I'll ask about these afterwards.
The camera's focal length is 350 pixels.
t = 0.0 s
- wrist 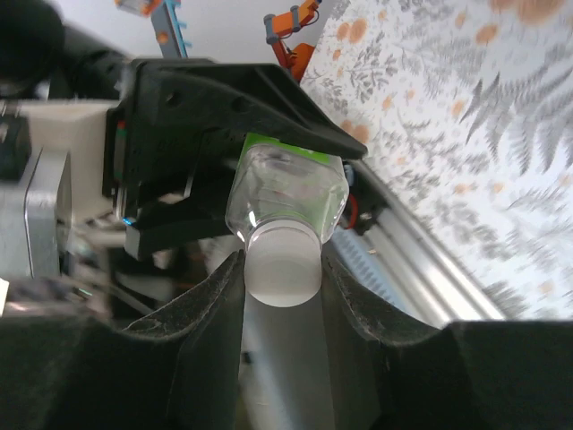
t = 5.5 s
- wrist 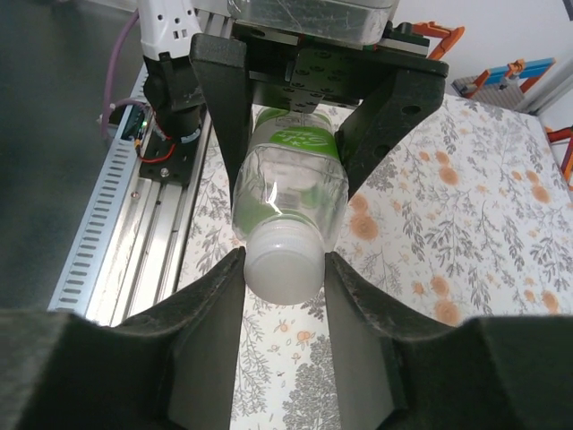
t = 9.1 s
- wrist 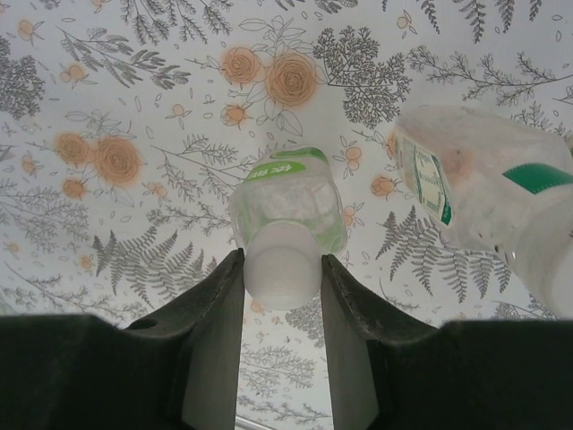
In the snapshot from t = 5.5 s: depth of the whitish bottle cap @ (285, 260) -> 13.4 cm
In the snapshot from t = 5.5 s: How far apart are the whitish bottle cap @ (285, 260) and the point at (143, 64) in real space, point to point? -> 58.6 cm
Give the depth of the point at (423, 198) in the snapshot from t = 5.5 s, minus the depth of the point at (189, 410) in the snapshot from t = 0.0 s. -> 53.4 cm
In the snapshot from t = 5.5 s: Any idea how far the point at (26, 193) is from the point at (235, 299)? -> 46.1 cm
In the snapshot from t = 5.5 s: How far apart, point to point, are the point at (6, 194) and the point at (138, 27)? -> 38.1 cm
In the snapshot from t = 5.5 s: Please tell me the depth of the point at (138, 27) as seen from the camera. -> 63.7 cm
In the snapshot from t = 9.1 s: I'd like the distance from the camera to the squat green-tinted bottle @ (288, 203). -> 16.4 cm
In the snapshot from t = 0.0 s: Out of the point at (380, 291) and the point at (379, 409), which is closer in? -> the point at (379, 409)
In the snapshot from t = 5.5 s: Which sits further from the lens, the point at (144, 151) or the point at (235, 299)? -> the point at (144, 151)
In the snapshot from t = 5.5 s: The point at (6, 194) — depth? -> 44.1 cm
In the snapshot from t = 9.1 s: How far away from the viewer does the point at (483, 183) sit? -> 15.0 cm
